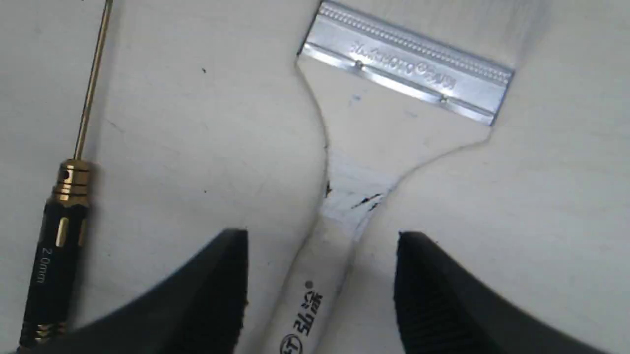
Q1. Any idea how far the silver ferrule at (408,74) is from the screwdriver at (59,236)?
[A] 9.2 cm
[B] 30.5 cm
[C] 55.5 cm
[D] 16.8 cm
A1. D

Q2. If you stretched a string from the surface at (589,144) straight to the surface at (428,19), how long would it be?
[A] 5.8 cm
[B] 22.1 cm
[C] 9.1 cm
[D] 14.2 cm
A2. C

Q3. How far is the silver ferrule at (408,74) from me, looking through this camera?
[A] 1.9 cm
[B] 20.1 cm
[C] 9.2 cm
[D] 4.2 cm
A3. B

